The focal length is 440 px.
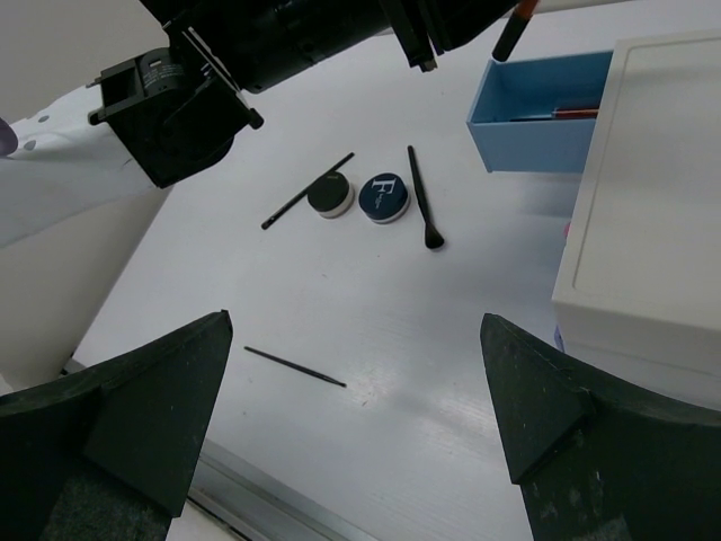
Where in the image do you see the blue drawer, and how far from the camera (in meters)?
[528, 140], 0.375 meters

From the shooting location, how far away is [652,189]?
27.8 cm

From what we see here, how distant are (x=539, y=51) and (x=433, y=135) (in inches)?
7.14

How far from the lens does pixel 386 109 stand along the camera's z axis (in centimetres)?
67.0

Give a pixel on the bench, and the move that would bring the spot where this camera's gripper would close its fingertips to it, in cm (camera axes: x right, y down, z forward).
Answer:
[372,303], offset (0.8, 2.4, 37.3)

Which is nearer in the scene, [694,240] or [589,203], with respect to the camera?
[694,240]

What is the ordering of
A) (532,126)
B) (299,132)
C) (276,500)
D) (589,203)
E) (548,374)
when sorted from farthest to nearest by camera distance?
(299,132) → (276,500) → (532,126) → (589,203) → (548,374)

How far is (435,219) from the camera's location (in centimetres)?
53.8

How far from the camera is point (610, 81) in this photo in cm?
32.8

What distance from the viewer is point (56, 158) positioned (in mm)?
257

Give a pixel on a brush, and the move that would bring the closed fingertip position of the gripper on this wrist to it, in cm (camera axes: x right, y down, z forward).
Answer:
[421,193], offset (7.1, -11.2, 40.9)

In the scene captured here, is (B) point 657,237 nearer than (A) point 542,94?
Yes

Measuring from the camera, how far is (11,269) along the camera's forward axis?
0.69 meters

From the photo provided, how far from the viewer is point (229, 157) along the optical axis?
801mm

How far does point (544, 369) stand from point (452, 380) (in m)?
0.36

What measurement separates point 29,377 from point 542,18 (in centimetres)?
98.2

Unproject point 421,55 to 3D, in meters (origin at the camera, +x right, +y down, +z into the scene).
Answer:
(0.031, -0.128, 0.266)

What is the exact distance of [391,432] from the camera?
444 mm

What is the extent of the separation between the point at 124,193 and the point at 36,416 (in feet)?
0.84

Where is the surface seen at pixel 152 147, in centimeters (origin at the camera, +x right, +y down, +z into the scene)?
(-13.3, -7.3, 26.7)
